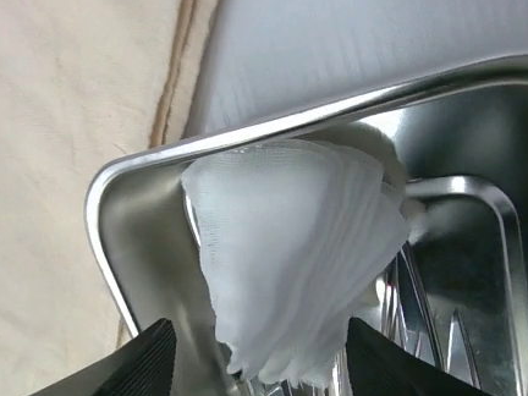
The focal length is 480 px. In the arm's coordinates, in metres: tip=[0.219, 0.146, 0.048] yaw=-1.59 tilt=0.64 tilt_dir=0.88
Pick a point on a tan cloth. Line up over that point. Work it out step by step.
Tan cloth: at (20, 82)
Spot straight below the gripper: (260, 333)
Offset right in the picture ≈ -0.141 m
Offset up in the picture ≈ 0.064 m
Picture right, in the arm's axes = (cos(yaw), sin(yaw)) = (cos(-1.59), sin(-1.59)) = (-0.019, -1.000)
Picture up, in the arm's axes = (-sin(yaw), cos(yaw)) = (1.000, -0.019)
Move = offset right · picture right + offset up · picture up = -0.141 · (-0.019, -1.000) + 0.064 · (1.000, -0.019) = (0.067, 0.140) m
New position = tip + move = (0.219, 0.146) + (0.067, 0.140) = (0.286, 0.286) m
Length of the move = √(0.067² + 0.140²) = 0.155 m
Lined up already (within 0.02 m)? 0.155 ≥ 0.02, so no
